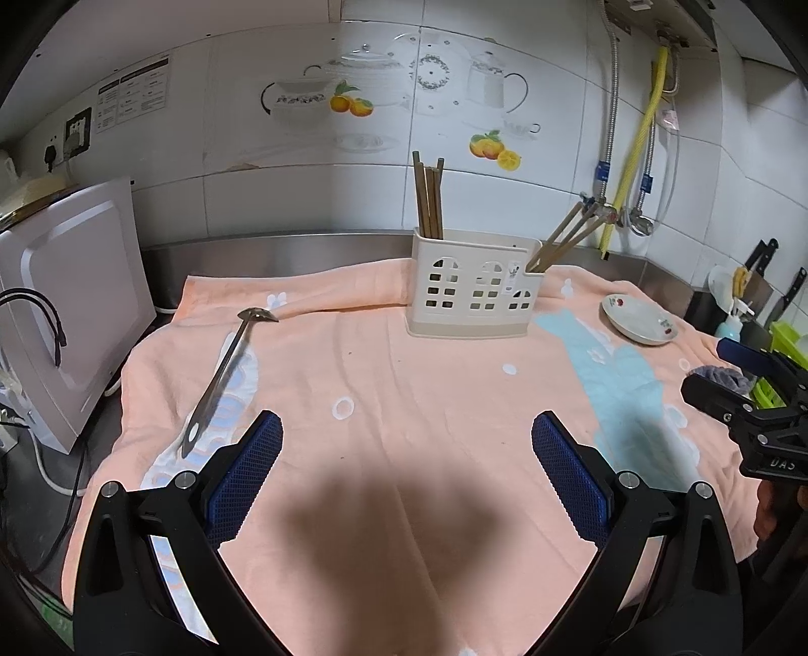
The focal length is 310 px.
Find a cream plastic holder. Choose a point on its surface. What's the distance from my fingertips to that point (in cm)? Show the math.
Where the fingertips would meet: pixel (406, 407), depth ~ 13.1 cm
Cream plastic holder: pixel (472, 288), depth ~ 40.4 cm
Ahead = object depth - fingertip depth = 40.4 - 13.1 = 27.3 cm
Right of the fingertips ~ 8.7 cm
Down from the fingertips ~ -8.5 cm
Straight-line distance = sqrt(ahead**2 + right**2 + down**2) = sqrt(27.3**2 + 8.7**2 + (-8.5)**2) = 29.9 cm
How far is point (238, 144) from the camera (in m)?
0.359
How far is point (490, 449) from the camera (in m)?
0.280
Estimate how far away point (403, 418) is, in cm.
30.6
